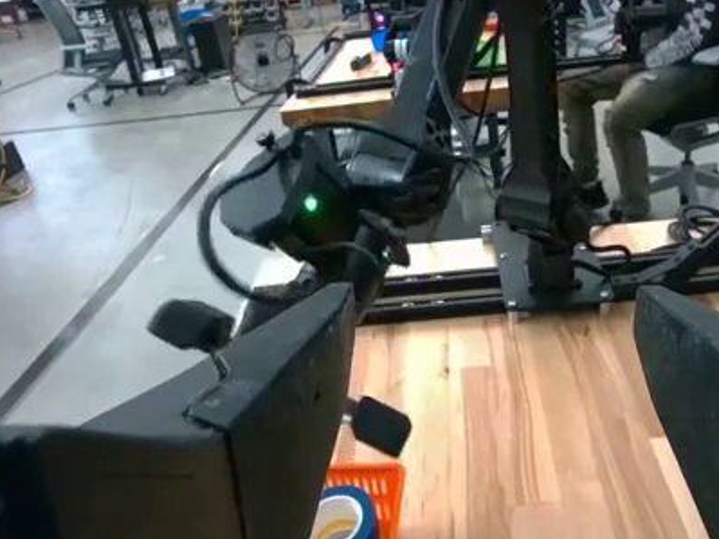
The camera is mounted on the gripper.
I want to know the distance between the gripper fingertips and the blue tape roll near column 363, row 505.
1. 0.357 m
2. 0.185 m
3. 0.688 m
1.
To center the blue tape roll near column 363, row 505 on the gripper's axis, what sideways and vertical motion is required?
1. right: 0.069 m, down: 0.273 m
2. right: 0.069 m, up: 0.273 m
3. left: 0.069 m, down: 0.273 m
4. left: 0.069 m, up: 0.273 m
3.
